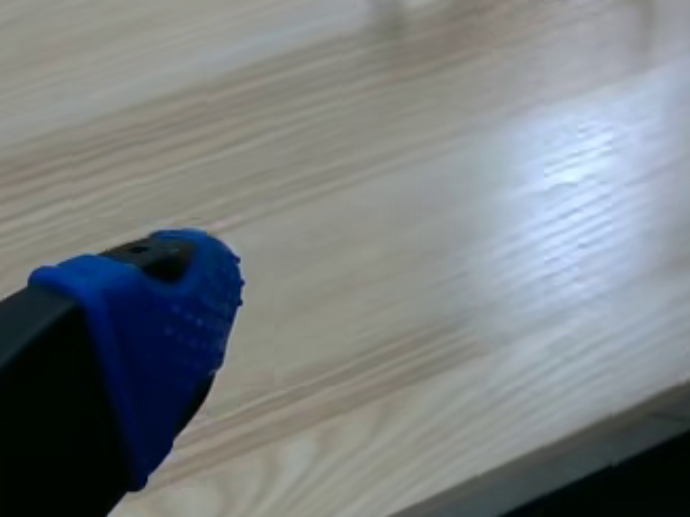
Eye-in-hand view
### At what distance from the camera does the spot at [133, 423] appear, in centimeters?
10.1 cm.

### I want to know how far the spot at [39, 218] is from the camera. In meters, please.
0.343 m.

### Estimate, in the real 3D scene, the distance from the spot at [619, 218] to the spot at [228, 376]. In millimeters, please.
149 mm.

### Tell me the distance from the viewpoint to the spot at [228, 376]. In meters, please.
0.293 m.

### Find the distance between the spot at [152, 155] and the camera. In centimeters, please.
34.9 cm.

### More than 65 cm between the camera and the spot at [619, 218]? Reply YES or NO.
NO.

